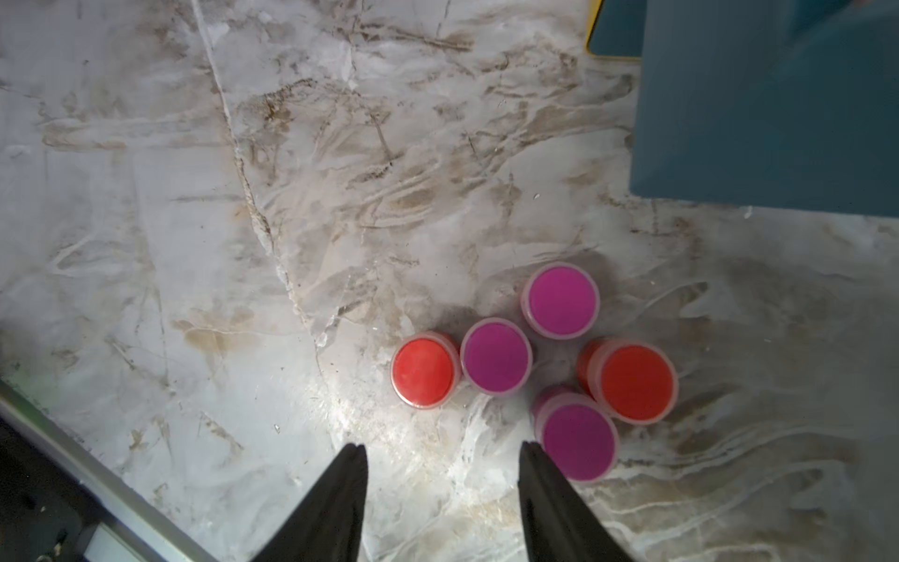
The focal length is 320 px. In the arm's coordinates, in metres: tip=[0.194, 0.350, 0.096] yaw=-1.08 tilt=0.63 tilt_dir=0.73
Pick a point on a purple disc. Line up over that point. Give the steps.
Purple disc: at (494, 359)
Spot straight below the gripper: (471, 399)
Offset right in the picture ~ 0.014 m
Offset up in the picture ~ 0.023 m
Picture right, in the arm's axes = (cos(yaw), sin(yaw)) = (cos(-1.08), sin(-1.08)) = (0.471, -0.882)
Picture up, in the arm's axes = (-sin(yaw), cos(yaw)) = (0.882, 0.471)
Move = offset right * picture right + offset up * picture up = 0.014 * (0.471, -0.882) + 0.023 * (0.882, 0.471) = (0.027, -0.002) m
New position = tip + move = (0.194, 0.350) + (0.027, -0.002) = (0.221, 0.348) m
Length of the move = sqrt(0.027**2 + (-0.002)**2) = 0.027 m
Lined up before moving (within 0.02 m)? 0.027 >= 0.02, so no
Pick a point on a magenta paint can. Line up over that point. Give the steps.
Magenta paint can: at (560, 295)
Spot straight below the gripper: (471, 399)
Offset right in the picture ~ 0.044 m
Offset up in the picture ~ 0.051 m
Picture right, in the arm's axes = (cos(yaw), sin(yaw)) = (cos(-1.08), sin(-1.08)) = (0.471, -0.882)
Picture up, in the arm's axes = (-sin(yaw), cos(yaw)) = (0.882, 0.471)
Move = offset right * picture right + offset up * picture up = 0.044 * (0.471, -0.882) + 0.051 * (0.882, 0.471) = (0.066, -0.015) m
New position = tip + move = (0.194, 0.350) + (0.066, -0.015) = (0.260, 0.335) m
Length of the move = sqrt(0.066**2 + (-0.015)**2) = 0.068 m
Lined up before moving (within 0.02 m)? 0.068 >= 0.02, so no
